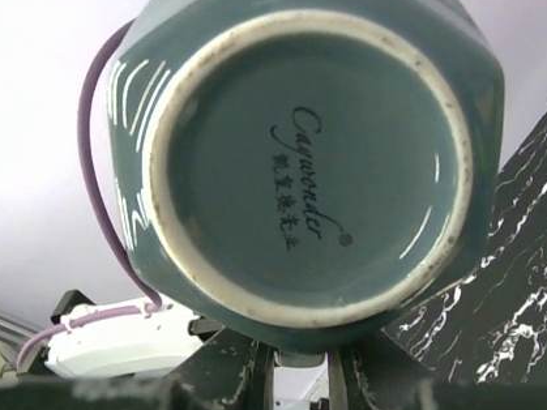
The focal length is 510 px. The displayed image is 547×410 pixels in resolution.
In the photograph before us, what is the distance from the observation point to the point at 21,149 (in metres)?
0.716

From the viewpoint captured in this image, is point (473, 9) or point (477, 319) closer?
point (477, 319)

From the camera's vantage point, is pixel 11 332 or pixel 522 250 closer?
pixel 522 250

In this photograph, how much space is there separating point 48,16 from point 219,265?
2.236 ft

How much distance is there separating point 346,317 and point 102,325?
1.331 feet

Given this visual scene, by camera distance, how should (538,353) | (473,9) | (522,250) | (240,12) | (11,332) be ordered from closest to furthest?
(240,12), (538,353), (522,250), (473,9), (11,332)

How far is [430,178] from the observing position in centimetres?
7.6

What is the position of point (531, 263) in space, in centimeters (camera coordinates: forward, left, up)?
(57.7, -30.4, -6.8)

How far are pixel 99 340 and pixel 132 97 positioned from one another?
40.0 centimetres

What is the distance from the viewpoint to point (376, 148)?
7.6cm

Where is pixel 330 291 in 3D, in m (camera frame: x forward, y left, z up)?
(0.081, -0.009, -0.014)

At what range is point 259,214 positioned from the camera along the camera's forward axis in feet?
0.262

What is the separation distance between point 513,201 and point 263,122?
0.671m

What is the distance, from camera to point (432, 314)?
70.0 centimetres

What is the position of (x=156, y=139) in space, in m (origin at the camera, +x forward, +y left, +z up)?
(0.073, 0.016, 0.009)

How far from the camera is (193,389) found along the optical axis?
0.072m

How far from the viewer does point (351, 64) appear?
7.1cm

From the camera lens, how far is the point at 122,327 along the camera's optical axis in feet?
1.405

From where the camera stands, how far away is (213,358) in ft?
0.283

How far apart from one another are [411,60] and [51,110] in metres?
0.712

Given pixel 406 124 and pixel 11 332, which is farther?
pixel 11 332

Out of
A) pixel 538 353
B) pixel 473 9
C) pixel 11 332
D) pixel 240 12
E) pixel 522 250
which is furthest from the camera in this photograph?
pixel 11 332
